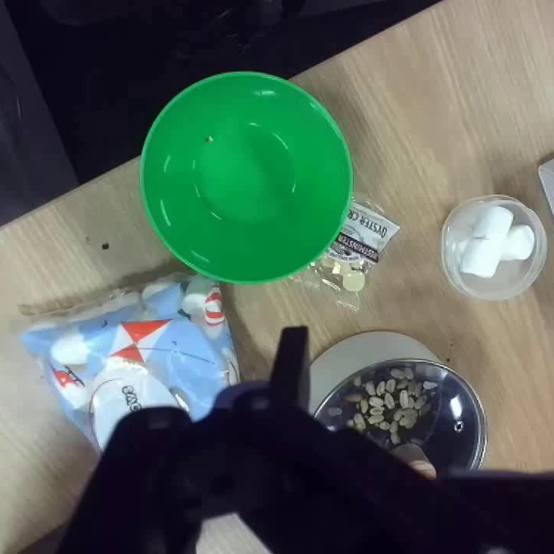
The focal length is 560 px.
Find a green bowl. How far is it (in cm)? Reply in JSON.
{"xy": [247, 160], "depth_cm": 48.2}
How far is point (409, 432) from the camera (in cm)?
58.9
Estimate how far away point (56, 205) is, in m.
0.454
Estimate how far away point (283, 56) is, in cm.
109.2
